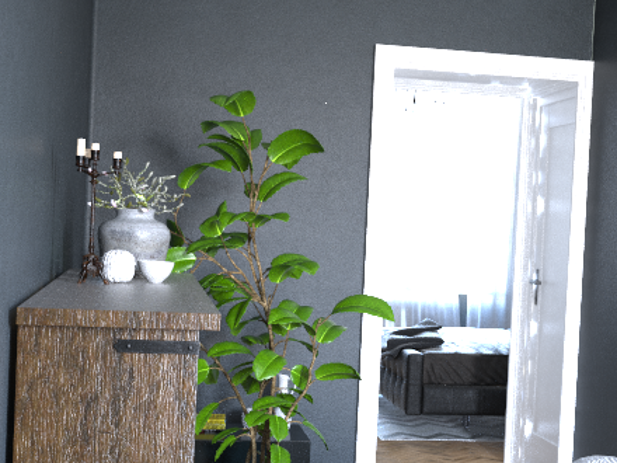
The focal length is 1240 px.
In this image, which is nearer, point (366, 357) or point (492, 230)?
point (366, 357)

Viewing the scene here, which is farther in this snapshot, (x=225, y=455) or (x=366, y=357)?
(x=366, y=357)

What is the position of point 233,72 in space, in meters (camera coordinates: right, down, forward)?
(-0.36, -0.77, 6.12)

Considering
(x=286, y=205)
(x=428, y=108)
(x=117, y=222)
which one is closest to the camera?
(x=117, y=222)

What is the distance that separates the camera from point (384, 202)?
20.3 feet

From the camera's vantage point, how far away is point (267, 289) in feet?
20.2

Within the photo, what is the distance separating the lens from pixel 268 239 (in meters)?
6.15

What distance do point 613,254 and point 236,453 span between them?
202 cm

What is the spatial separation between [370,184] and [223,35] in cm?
101

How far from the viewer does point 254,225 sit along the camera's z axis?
5.05 m

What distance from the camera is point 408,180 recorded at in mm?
10830

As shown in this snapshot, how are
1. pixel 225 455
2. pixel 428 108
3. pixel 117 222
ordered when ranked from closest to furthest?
pixel 117 222
pixel 225 455
pixel 428 108

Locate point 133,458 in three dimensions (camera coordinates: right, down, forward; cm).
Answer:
(-40, 52, 290)

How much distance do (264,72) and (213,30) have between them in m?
0.31

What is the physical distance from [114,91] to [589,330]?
261cm

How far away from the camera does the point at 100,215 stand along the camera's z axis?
605 centimetres

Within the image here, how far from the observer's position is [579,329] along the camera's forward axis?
632 cm

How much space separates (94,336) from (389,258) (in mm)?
8034

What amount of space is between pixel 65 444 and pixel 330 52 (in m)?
3.63

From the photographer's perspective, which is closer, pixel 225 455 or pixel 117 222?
pixel 117 222

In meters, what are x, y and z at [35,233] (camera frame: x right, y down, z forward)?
(-0.74, 0.01, 3.46)

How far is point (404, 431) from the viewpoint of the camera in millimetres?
8305

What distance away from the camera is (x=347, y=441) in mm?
6220
